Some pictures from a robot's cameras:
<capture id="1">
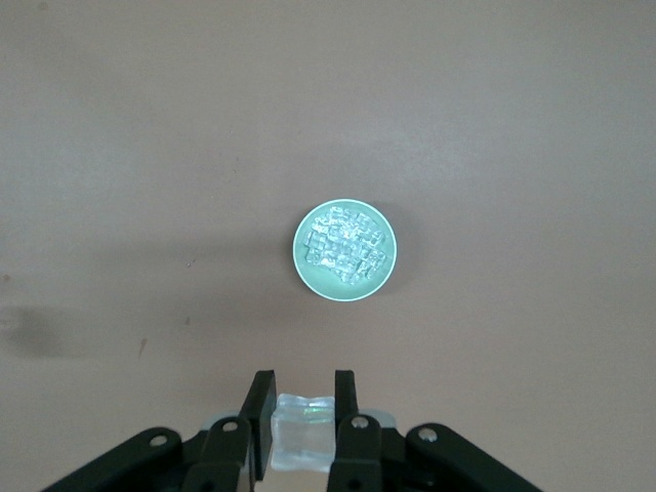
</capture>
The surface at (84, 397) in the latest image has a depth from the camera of 617 mm.
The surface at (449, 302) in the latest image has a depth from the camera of 574 mm.
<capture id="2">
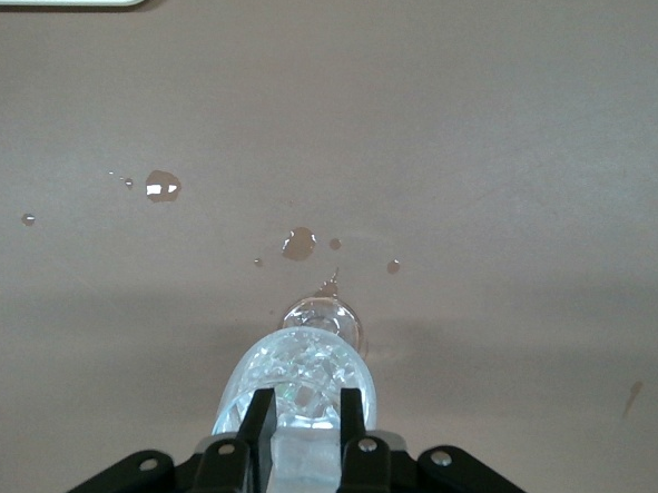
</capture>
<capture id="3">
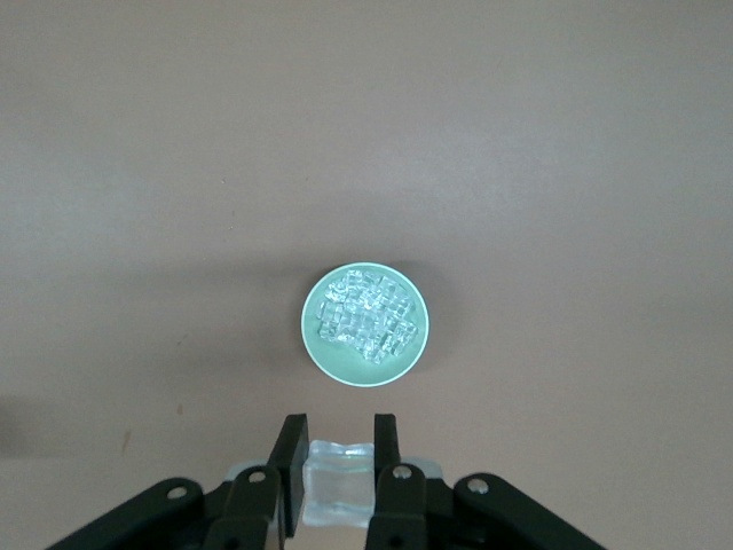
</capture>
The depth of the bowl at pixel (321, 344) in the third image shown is 485 mm.
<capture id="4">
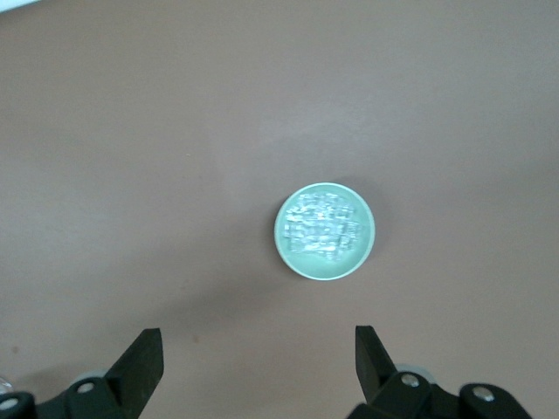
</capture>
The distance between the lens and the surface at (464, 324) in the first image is 578 mm.
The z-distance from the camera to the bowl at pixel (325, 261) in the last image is 494 mm.
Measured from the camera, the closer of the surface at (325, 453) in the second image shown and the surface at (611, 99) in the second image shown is the surface at (325, 453) in the second image shown.
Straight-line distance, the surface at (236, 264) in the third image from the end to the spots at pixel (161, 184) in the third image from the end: 93 mm.
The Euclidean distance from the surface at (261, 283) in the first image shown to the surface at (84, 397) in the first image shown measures 341 mm.
